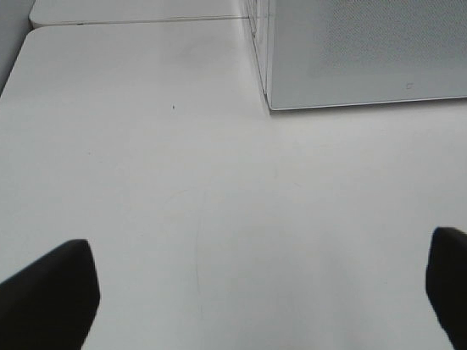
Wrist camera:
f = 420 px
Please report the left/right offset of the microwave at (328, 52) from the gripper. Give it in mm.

77 mm to the right

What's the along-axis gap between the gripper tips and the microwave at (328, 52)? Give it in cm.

38.6 cm

